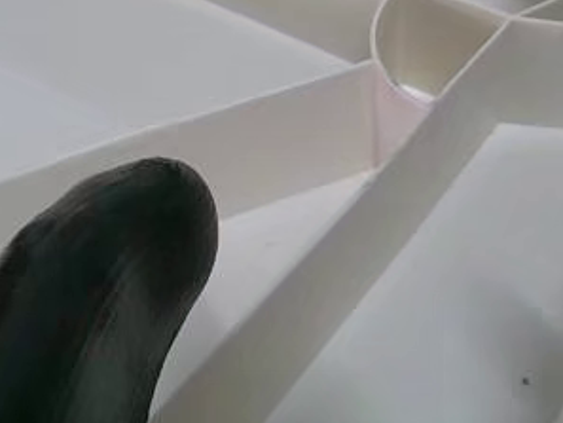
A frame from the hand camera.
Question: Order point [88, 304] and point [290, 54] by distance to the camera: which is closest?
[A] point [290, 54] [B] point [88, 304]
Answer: [B]

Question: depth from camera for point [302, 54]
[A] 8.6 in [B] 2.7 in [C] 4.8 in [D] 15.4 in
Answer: [A]

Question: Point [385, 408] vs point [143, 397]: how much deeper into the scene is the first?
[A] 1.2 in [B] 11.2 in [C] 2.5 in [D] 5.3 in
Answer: [C]

